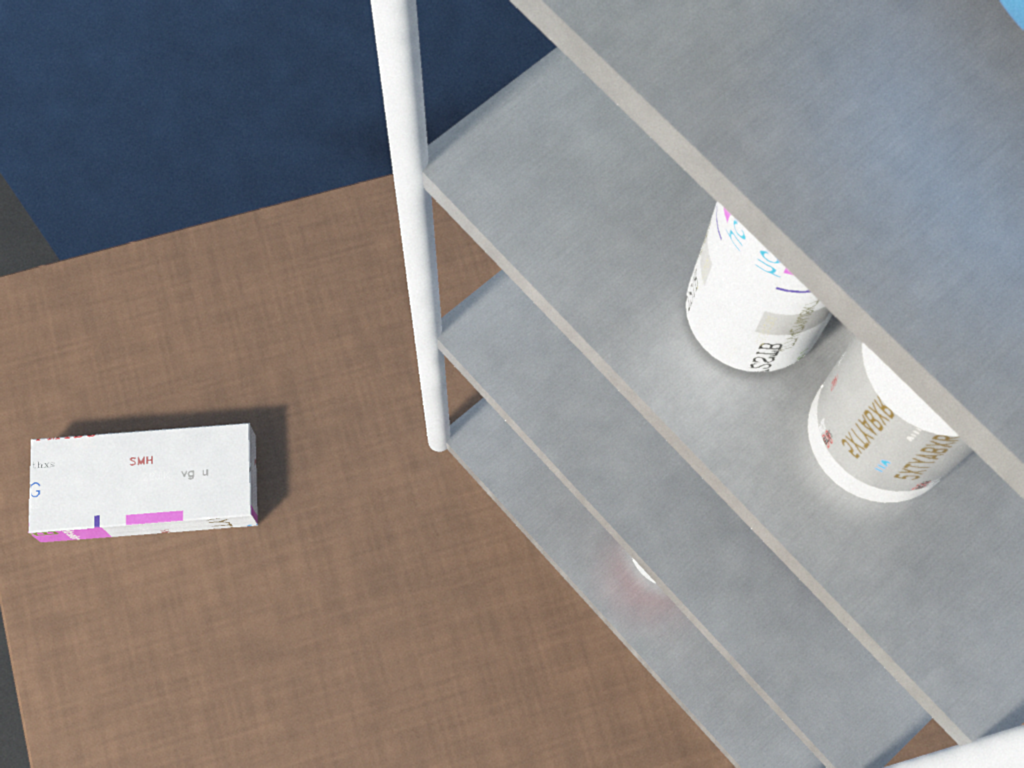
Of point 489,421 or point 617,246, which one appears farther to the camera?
point 489,421

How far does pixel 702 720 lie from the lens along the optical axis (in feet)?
2.799

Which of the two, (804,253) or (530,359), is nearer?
(804,253)

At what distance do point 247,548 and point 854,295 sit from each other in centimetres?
61.5

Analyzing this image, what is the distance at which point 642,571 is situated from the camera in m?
0.878

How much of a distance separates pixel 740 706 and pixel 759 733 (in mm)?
19

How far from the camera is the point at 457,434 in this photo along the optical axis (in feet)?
2.990

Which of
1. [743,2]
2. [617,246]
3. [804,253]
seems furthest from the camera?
[617,246]

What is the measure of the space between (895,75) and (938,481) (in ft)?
0.629

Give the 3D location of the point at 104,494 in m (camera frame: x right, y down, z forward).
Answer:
(-0.254, 0.069, 0.880)

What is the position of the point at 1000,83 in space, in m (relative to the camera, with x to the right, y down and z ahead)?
(0.129, -0.079, 0.373)

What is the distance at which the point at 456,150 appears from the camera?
22.40 inches

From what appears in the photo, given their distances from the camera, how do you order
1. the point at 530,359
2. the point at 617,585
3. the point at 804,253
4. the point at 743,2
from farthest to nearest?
the point at 617,585, the point at 530,359, the point at 743,2, the point at 804,253

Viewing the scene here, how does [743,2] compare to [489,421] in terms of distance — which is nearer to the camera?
[743,2]

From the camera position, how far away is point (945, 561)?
1.692 ft

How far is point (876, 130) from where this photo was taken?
36.7 cm

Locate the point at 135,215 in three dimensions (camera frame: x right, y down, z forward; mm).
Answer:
(-389, -174, 1462)

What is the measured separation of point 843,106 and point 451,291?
23.79 inches

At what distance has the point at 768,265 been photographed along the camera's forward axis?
0.451 meters

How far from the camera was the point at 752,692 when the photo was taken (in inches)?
33.83

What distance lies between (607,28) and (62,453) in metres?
0.614

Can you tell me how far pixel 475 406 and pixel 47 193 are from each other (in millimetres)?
656

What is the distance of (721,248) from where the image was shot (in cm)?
47.1
